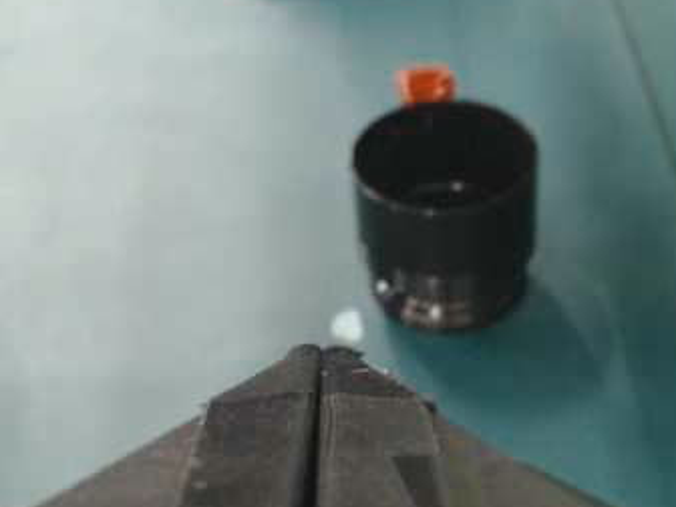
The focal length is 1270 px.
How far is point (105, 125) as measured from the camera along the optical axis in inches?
25.74

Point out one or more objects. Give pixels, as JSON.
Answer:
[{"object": "holder", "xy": [447, 208]}]

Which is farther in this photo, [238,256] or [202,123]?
[202,123]

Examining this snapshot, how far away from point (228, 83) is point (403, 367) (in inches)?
9.49

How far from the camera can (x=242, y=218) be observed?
1.903 feet

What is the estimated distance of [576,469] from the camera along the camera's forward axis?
0.443m

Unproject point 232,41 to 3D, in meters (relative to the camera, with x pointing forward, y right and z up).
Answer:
(0.709, -0.058, 0.116)

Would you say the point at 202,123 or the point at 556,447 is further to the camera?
the point at 202,123

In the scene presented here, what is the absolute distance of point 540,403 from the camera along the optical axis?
0.471 meters

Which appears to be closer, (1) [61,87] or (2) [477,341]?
(2) [477,341]

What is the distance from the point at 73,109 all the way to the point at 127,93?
30 mm

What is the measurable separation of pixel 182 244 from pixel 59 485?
14.3 cm

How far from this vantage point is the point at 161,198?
23.59 inches

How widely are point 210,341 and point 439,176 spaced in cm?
11.9

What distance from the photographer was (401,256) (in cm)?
48.5

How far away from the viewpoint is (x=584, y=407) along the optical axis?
46.7cm

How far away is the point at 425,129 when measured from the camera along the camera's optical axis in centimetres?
52.5

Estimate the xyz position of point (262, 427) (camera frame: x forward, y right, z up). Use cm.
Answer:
(9.3, -0.6, -1.3)
